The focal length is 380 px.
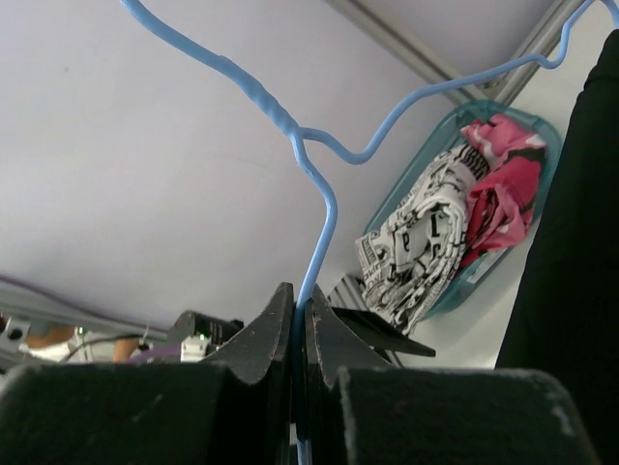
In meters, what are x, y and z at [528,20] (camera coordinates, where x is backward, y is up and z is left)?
(-0.673, 0.386, -0.394)

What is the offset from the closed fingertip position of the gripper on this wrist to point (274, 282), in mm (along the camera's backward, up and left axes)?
(-695, -83, 74)

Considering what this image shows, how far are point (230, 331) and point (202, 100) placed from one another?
0.397 m

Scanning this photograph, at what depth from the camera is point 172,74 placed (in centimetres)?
57.5

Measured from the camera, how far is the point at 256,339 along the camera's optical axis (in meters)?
0.088

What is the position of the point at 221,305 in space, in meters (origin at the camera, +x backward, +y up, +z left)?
(-0.846, -0.156, 0.195)

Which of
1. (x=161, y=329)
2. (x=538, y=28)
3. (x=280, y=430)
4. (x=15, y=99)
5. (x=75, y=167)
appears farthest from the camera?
(x=161, y=329)

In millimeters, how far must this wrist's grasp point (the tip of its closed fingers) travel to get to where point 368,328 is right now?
199

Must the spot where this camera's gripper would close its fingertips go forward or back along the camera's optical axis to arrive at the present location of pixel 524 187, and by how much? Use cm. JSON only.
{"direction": "forward", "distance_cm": 30.3}

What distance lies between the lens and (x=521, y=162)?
1.549 ft

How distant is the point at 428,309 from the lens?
537 mm

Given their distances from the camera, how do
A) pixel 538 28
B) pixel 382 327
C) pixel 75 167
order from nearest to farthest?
pixel 382 327
pixel 75 167
pixel 538 28

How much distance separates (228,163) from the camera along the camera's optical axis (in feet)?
2.202

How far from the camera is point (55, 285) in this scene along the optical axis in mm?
719

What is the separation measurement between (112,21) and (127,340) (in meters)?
0.619

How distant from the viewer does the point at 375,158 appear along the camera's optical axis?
0.723 metres

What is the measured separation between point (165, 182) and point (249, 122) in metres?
0.180

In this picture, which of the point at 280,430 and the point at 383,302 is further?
the point at 383,302

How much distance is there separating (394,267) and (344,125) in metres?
0.274

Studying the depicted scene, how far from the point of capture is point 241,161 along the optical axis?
0.675 meters

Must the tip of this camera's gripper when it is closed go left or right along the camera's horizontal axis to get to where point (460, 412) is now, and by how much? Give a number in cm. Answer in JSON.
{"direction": "right", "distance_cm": 1.6}

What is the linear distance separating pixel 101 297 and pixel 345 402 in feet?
2.787

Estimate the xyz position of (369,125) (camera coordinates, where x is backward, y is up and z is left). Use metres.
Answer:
(-0.689, 0.201, -0.110)

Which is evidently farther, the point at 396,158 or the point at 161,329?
the point at 161,329

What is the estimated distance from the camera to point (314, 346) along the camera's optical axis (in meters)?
0.085

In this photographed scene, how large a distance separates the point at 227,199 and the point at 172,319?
12.68 inches

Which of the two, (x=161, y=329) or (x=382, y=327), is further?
(x=161, y=329)
